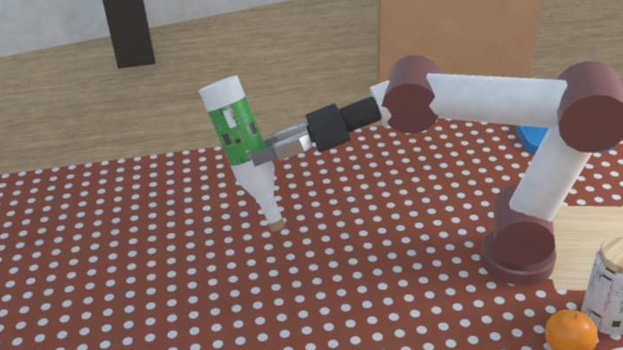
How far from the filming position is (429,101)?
4.071 feet

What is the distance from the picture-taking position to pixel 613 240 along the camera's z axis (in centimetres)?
115.0

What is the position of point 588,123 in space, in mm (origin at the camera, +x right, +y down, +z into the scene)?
(427, -80, 1082)

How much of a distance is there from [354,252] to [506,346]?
13.72 inches

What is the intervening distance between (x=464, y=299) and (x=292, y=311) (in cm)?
31.3

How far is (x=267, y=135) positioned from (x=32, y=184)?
55.95 inches

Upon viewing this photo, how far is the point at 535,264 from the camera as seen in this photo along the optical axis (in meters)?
1.28

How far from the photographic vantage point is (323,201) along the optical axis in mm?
1520

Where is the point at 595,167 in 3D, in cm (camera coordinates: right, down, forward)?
(64.0, -1.6, 157.9)

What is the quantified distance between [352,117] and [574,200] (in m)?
0.55

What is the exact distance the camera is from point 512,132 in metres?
1.71

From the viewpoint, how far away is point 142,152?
2883 mm

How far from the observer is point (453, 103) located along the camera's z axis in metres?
1.22

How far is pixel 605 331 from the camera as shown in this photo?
1.18 m

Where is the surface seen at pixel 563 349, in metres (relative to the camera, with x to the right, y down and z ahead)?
(0.403, 0.279, 1.113)

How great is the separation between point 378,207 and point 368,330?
1.147 feet

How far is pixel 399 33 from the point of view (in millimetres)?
2858
